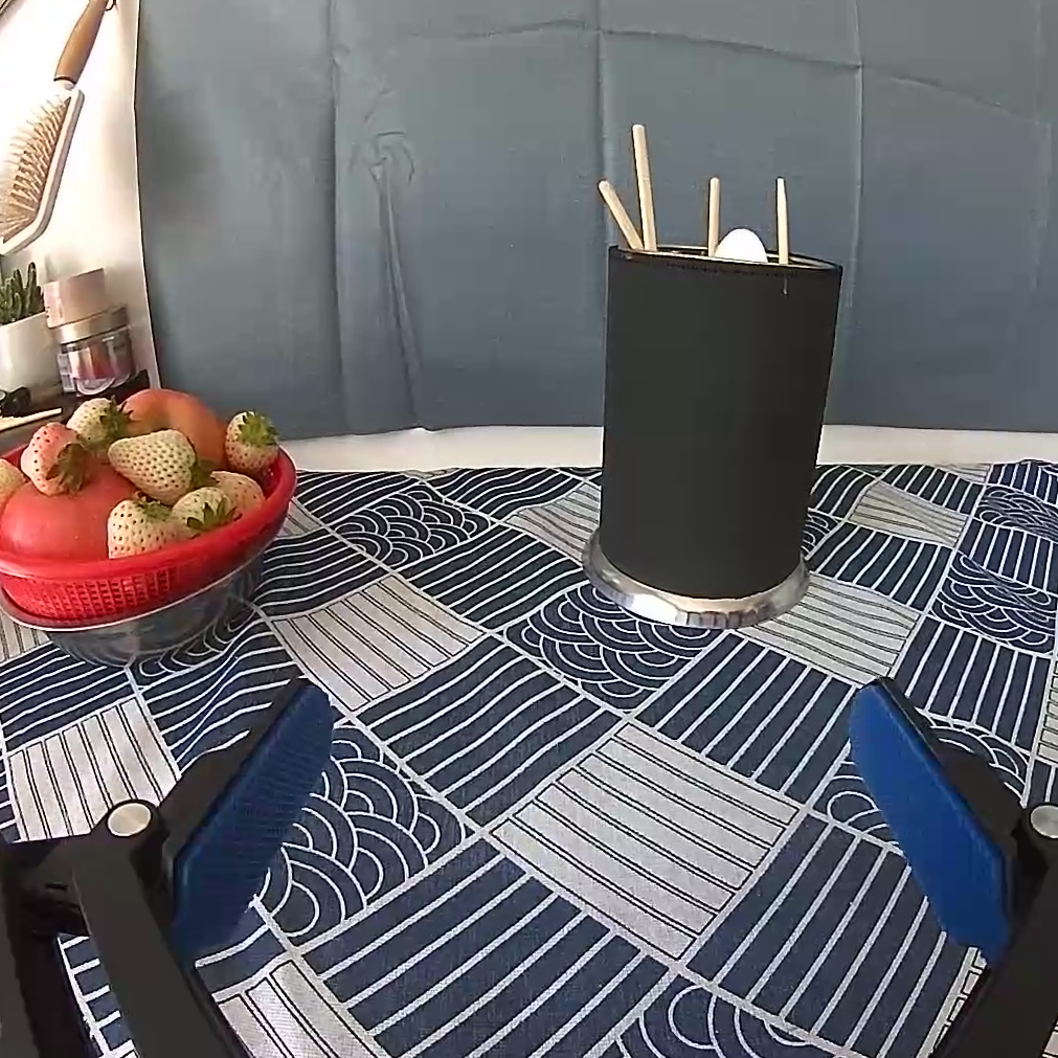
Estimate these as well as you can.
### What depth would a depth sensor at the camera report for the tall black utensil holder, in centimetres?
Looks like 24.3 centimetres.

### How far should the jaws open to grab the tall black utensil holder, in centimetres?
About 9.7 centimetres.

